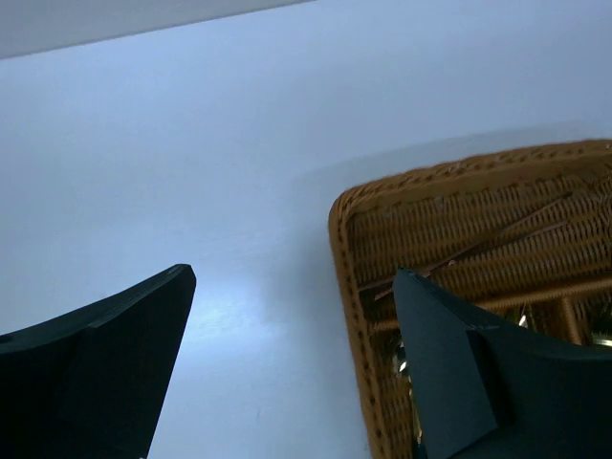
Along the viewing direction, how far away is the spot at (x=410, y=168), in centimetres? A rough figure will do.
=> 39
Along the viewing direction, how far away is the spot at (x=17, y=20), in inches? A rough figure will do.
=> 15
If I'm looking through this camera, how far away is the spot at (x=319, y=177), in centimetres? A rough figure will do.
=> 39
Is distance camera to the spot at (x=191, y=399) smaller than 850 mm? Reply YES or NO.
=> YES
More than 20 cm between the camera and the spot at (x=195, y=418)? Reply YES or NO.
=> YES
